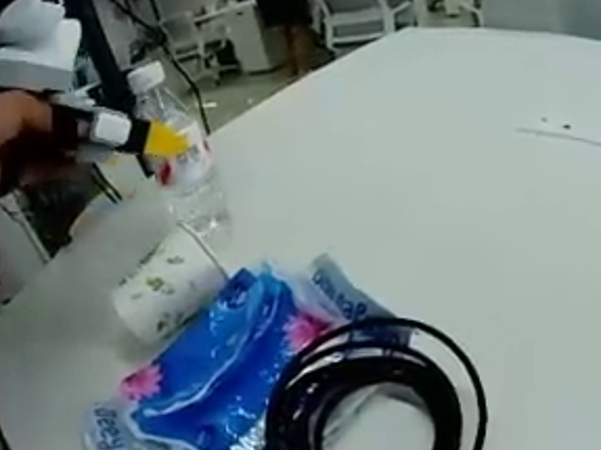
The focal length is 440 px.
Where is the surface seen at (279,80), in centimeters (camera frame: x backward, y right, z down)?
(-377.8, -20.0, -128.7)

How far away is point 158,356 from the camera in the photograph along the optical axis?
28.5 centimetres

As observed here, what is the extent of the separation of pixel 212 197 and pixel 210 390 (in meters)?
0.228

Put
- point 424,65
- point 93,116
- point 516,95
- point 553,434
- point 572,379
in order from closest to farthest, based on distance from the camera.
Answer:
1. point 553,434
2. point 572,379
3. point 93,116
4. point 516,95
5. point 424,65

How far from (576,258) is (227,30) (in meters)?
4.487

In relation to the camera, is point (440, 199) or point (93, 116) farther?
point (440, 199)

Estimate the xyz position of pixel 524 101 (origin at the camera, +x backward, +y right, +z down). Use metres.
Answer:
(-0.535, 0.296, -0.182)

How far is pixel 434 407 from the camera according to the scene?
21.0cm

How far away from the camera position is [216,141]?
0.671 metres

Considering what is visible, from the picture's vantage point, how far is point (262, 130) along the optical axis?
651 mm

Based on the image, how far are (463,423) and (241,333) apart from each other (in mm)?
139

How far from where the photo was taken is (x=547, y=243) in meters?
0.301

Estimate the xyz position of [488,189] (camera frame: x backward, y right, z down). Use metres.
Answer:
(-0.379, 0.170, -0.037)

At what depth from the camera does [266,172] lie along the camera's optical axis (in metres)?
0.522

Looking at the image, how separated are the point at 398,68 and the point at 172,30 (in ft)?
14.495

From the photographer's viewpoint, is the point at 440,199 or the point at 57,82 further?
the point at 440,199

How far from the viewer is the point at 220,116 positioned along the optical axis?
333.8cm

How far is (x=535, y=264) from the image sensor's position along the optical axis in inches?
11.28

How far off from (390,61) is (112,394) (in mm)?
765

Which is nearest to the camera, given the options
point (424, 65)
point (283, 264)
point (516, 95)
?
point (283, 264)

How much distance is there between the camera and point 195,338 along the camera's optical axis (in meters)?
0.290

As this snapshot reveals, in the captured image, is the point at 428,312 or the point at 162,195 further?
the point at 162,195

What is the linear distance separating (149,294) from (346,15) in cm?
286.4
